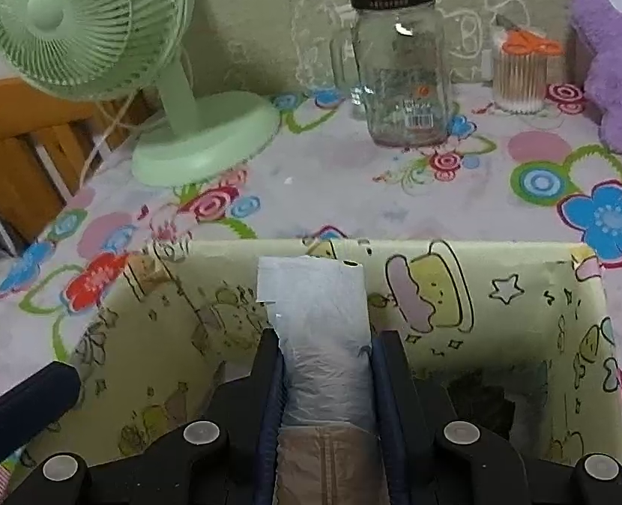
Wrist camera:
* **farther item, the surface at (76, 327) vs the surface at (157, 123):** surface at (157, 123)
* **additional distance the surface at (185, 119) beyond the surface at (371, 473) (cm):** 36.8
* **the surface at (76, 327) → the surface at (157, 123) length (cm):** 29.1
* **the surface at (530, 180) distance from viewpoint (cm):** 32.8
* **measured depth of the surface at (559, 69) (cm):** 42.4
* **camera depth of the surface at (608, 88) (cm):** 31.4
